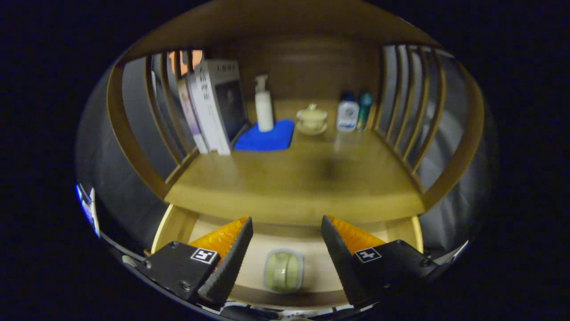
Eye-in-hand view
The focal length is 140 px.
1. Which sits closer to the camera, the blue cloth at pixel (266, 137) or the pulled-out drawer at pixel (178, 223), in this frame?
It looks like the pulled-out drawer is nearer.
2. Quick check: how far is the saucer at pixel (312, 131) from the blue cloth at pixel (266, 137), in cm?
Estimated: 12.7 centimetres.
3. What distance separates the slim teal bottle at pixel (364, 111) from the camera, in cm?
The camera is 36.8 centimetres from the slim teal bottle at pixel (364, 111).
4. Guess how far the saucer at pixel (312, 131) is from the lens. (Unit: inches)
It's 15.0 inches away.
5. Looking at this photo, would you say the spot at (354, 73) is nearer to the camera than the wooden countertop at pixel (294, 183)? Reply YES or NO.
NO.
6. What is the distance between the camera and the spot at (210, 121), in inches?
11.1 inches from the camera.
